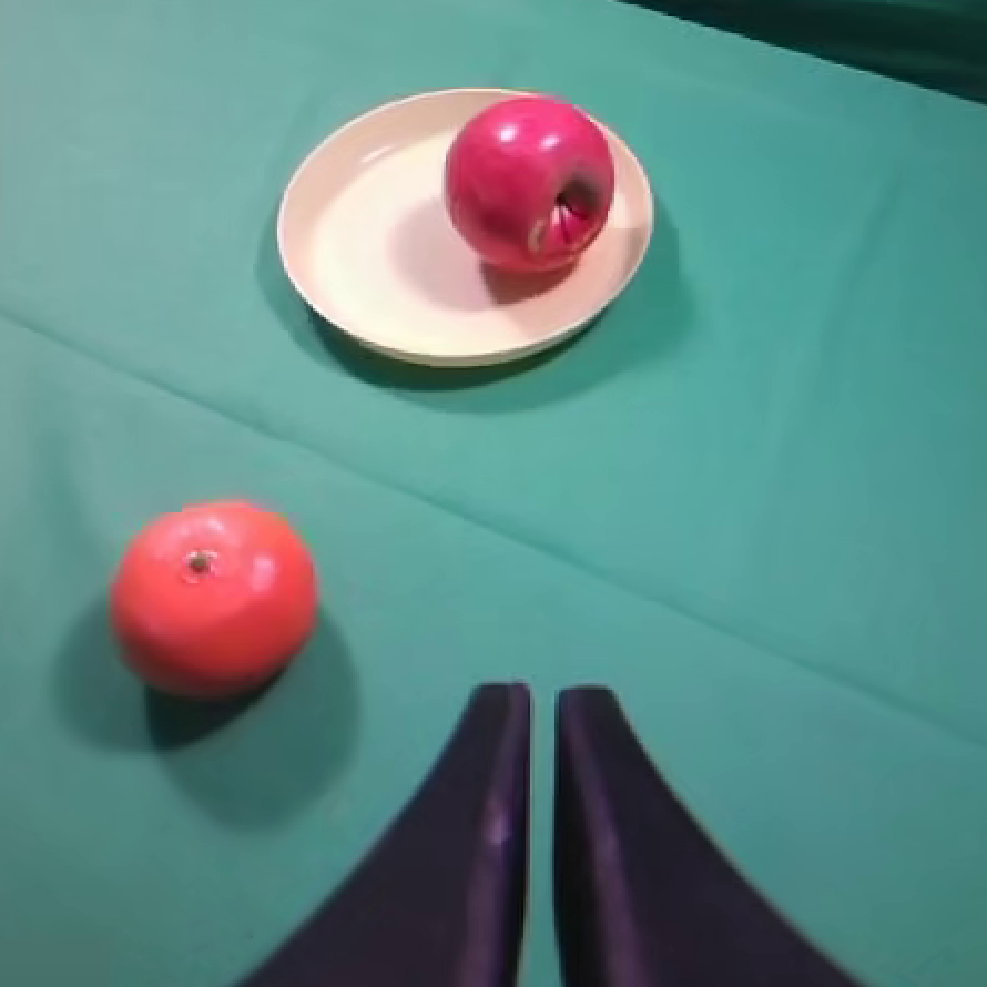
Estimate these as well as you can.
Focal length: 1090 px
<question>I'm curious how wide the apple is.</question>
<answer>8 cm</answer>
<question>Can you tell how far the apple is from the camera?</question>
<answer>48 cm</answer>
